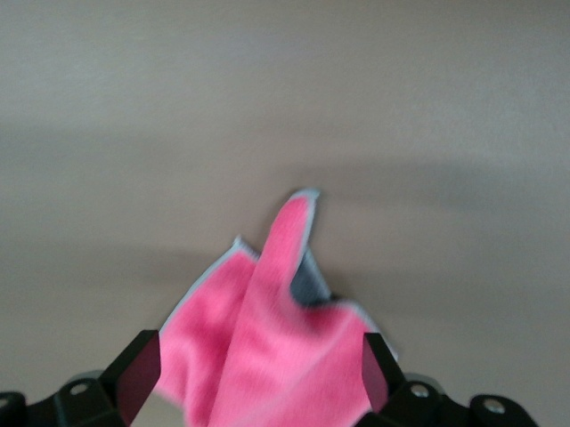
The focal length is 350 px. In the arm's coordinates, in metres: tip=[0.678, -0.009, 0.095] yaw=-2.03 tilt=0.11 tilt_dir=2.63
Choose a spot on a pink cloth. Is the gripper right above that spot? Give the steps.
Pink cloth: pixel (260, 350)
Where the gripper would land: (270, 277)
Gap right in the picture ~ -0.007 m
Gap up in the picture ~ -0.049 m
Picture right, in the arm's axes = (cos(yaw), sin(yaw)) = (cos(-2.03), sin(-2.03)) = (-0.443, -0.896)
Picture up, in the arm's axes = (-sin(yaw), cos(yaw)) = (0.896, -0.443)
Move = gap right * picture right + gap up * picture up = -0.007 * (-0.443, -0.896) + (-0.049) * (0.896, -0.443) = (-0.041, 0.028) m
Target = tip + move = (0.678, -0.009) + (-0.041, 0.028) = (0.637, 0.019) m
Distance to move = sqrt((-0.041)**2 + 0.028**2) = 0.050 m
Lined up (within 0.02 m)? 0.050 >= 0.02, so no
